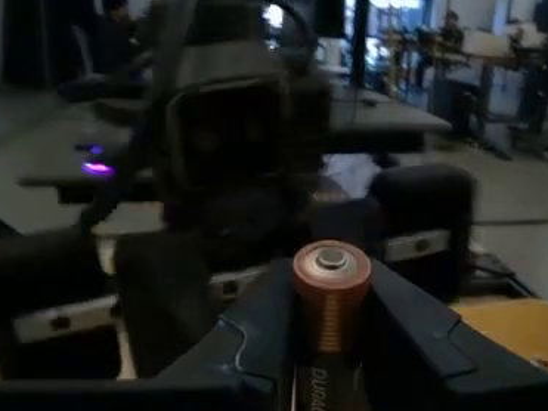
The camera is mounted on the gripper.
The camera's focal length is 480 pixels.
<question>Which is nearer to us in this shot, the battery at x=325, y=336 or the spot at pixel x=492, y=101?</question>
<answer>the battery at x=325, y=336</answer>
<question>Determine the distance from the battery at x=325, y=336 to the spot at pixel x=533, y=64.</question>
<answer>roughly 477 cm</answer>
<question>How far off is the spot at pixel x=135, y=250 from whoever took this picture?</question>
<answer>roughly 16 cm</answer>
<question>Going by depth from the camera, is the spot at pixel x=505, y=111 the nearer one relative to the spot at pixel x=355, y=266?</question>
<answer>nope</answer>
